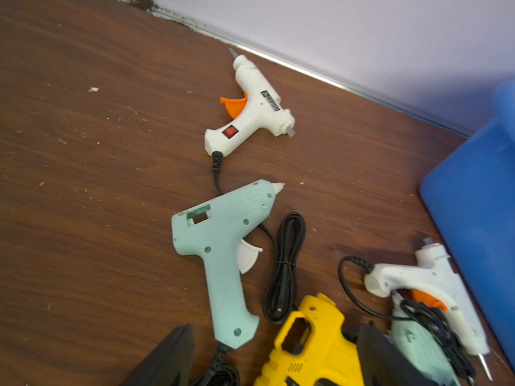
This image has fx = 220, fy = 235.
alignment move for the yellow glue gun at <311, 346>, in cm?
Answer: Right 3.0 centimetres, then down 7.7 centimetres
